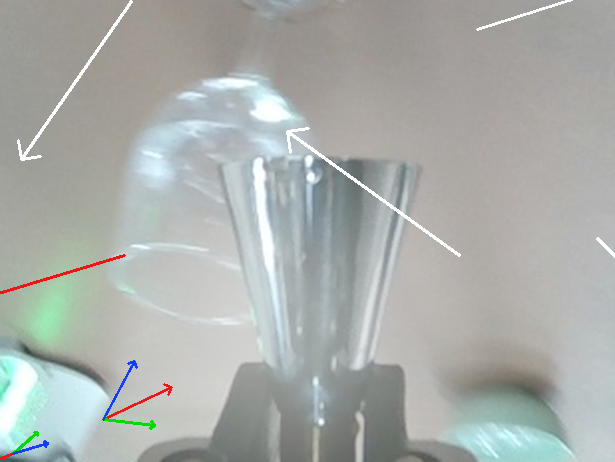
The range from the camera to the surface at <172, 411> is 1075 millimeters.
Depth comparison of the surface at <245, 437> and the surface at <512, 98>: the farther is the surface at <512, 98>.
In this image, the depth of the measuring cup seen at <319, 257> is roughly 141 millimeters.
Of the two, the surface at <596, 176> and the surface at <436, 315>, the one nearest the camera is the surface at <596, 176>.
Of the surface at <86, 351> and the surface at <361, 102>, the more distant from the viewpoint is the surface at <86, 351>.
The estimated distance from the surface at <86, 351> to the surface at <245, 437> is 843 millimeters.
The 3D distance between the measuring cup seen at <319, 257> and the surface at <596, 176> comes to 423 millimeters.
